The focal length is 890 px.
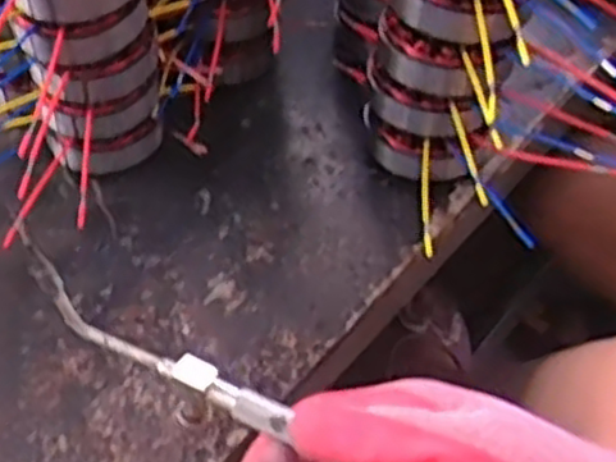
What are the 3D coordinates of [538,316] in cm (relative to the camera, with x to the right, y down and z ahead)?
(27.2, 10.1, 114.2)

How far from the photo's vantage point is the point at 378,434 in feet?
1.045

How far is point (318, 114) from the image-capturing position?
0.686m

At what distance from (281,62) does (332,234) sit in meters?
0.184

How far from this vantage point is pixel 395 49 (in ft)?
1.877

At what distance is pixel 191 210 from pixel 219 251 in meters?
0.046

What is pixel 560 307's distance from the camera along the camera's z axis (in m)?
1.118

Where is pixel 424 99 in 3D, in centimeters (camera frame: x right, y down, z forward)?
(7.3, -8.5, 58.5)

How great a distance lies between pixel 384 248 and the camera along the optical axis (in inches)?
23.72

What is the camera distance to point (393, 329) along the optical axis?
92.7cm

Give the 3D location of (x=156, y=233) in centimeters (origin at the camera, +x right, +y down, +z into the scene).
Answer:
(-10.4, 0.2, 60.3)

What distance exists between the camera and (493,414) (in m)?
0.329

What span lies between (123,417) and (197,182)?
0.191 meters

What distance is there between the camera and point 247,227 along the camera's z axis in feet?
1.989

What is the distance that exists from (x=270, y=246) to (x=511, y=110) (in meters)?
0.194

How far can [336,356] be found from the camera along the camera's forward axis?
54.9 cm
